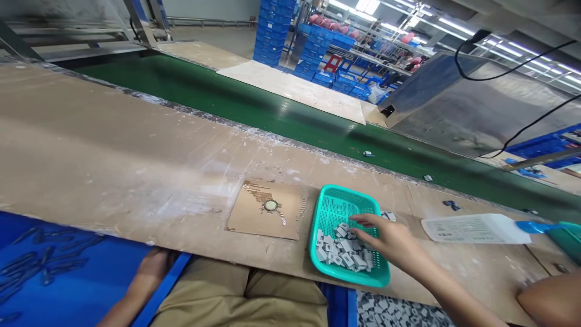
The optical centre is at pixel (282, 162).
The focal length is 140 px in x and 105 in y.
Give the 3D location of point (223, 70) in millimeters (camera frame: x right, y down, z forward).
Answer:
(-290, -601, 707)

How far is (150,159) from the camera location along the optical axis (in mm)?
327

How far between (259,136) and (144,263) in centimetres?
48.4

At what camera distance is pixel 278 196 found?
0.34 m

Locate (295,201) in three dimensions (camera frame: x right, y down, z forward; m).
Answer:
(0.030, 0.119, 0.345)

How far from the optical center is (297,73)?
8.550 feet

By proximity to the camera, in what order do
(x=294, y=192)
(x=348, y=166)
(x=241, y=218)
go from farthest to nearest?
1. (x=348, y=166)
2. (x=294, y=192)
3. (x=241, y=218)

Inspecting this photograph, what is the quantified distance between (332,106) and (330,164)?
532 millimetres

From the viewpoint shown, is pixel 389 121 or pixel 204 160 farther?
pixel 389 121

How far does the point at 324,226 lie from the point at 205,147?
0.39 meters

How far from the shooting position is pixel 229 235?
0.27 meters

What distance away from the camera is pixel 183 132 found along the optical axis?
39.9 centimetres

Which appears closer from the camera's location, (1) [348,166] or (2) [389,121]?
(1) [348,166]

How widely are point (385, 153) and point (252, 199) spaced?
61.2cm

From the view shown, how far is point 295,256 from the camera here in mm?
277

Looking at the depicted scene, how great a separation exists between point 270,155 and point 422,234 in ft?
1.69

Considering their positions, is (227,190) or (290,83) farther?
(290,83)

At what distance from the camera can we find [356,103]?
960 mm

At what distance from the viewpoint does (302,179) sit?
0.40m

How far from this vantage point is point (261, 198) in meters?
0.33

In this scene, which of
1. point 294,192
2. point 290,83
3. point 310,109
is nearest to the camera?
point 294,192

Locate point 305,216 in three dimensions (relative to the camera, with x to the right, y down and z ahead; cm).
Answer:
(5.3, 16.3, 33.4)

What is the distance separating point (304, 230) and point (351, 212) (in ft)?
0.46
